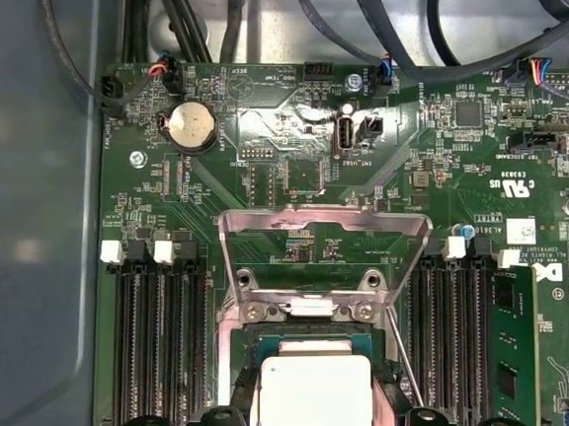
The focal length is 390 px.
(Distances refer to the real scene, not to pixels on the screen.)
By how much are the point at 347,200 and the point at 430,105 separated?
0.058 meters

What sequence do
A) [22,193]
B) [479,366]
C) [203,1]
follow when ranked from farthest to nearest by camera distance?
1. [203,1]
2. [479,366]
3. [22,193]

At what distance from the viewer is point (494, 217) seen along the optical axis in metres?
0.171

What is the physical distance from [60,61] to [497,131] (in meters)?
0.182

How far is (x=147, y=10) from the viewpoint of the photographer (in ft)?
0.642

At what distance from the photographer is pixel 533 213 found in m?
0.171

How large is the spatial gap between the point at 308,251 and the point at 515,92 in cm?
12.0

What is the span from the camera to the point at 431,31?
0.185 metres

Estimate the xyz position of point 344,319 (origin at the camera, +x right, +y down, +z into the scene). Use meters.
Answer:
(0.025, 0.045, 0.163)

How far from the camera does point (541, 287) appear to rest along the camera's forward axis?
16.9 centimetres

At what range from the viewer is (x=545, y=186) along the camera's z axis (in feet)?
0.565

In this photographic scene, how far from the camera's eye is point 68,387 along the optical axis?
15.0 cm

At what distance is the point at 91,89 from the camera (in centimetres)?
15.3

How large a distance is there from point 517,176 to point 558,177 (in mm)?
19

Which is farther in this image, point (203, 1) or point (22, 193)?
point (203, 1)

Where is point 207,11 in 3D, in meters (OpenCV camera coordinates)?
(-0.038, -0.101, 0.197)

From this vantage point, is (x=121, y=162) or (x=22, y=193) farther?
(x=121, y=162)

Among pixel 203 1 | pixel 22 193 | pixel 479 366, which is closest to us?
pixel 22 193

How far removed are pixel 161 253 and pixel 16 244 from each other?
4.7 centimetres

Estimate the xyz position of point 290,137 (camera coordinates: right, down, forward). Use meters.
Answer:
(0.003, -0.033, 0.174)

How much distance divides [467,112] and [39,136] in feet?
0.566

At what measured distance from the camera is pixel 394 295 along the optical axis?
0.167 metres
